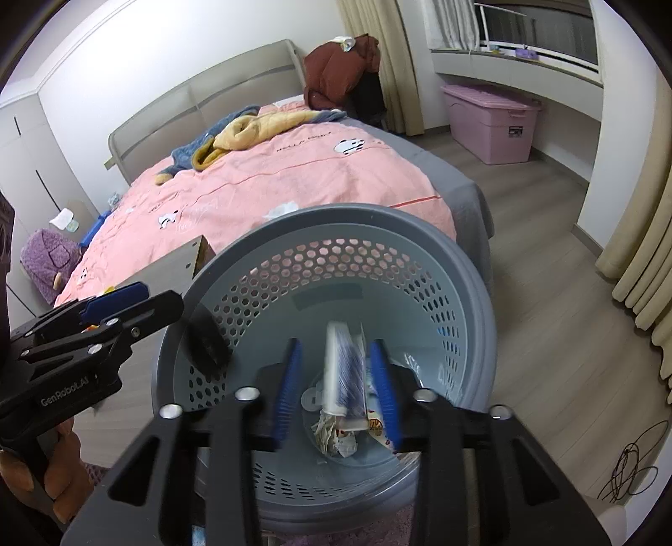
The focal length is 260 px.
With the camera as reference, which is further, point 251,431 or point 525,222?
point 525,222

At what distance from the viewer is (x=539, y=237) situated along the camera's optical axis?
89.7cm

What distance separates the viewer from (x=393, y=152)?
0.572 metres

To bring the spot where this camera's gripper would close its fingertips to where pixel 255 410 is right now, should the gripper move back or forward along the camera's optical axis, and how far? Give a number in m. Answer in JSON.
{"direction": "back", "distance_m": 0.056}

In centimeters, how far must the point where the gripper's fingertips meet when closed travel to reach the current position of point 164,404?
14.7

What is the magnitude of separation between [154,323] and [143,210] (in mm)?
1062

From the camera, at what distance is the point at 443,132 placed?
178.4cm

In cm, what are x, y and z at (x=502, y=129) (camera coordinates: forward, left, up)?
(112.6, -100.9, 92.2)

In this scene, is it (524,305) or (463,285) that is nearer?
(463,285)

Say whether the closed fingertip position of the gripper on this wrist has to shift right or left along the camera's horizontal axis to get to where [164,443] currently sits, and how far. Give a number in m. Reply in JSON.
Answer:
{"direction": "left", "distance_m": 0.049}

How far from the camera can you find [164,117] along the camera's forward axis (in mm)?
1494

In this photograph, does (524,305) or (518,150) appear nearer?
(524,305)

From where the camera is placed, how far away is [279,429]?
0.226 ft

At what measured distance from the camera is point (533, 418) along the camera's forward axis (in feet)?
1.641

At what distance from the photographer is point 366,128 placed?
852 millimetres

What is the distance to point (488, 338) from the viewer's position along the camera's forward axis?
11.6 centimetres

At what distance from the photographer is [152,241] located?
1.808 feet

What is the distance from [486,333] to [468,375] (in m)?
0.024

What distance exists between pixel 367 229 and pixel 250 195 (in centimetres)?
37.1

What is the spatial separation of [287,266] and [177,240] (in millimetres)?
375

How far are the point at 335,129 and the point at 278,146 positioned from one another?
8.28 inches

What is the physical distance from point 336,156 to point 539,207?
1.150 m

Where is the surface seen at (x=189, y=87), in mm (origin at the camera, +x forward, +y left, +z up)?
(1427, 1223, 1623)

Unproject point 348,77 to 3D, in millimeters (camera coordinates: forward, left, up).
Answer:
(1080, -68, 1106)

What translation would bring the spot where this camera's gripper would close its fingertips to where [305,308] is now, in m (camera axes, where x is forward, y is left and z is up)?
(0.194, 0.040, 0.003)

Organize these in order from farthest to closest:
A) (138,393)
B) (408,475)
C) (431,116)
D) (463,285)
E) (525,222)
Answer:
(431,116) → (525,222) → (138,393) → (463,285) → (408,475)

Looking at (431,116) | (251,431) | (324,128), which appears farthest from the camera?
(431,116)
